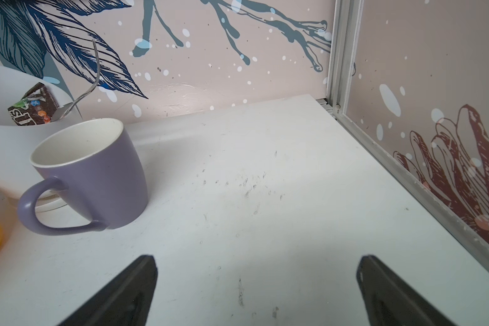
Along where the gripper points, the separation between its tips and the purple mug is 10.6 cm.
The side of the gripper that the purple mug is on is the left.
